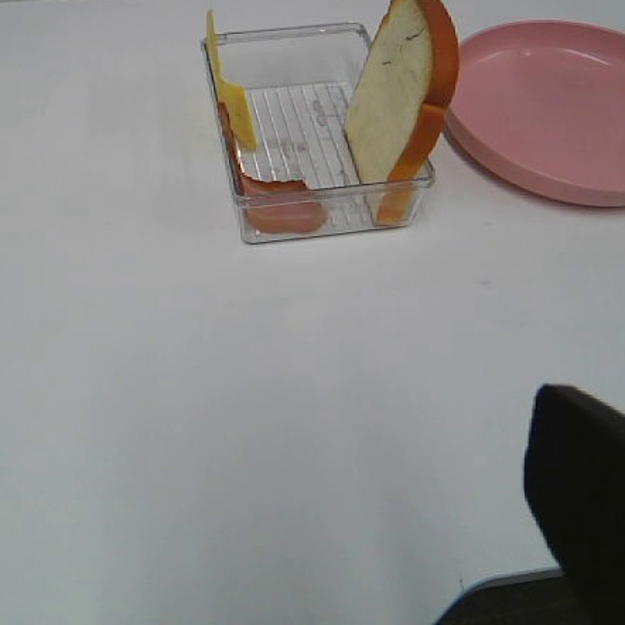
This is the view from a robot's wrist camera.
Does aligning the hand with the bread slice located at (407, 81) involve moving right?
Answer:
Yes.
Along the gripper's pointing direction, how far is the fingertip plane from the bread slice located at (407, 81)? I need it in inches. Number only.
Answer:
13.6
